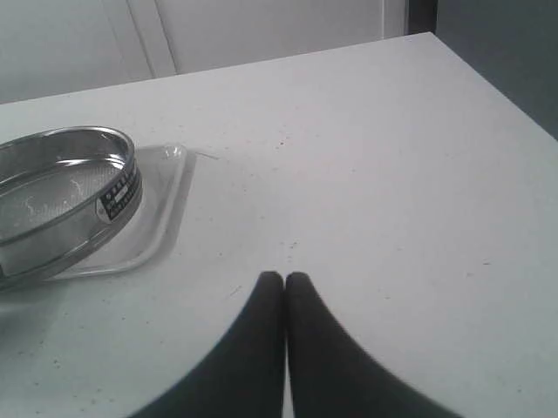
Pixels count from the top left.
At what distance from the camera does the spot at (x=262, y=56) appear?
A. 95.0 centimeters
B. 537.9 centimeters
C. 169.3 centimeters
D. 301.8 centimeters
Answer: A
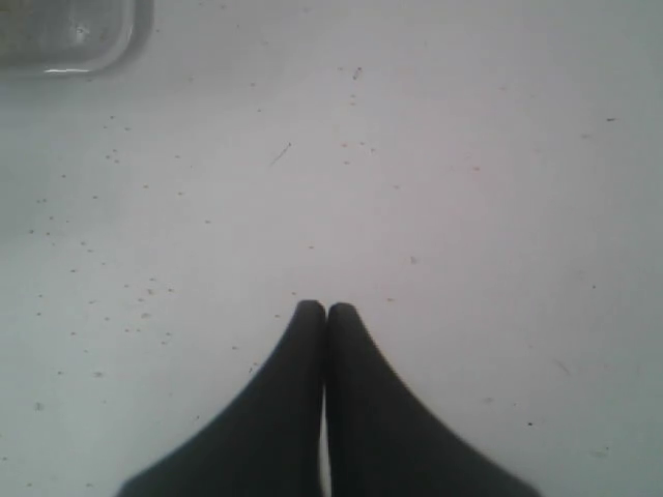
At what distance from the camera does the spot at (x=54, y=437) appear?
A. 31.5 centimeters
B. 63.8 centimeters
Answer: A
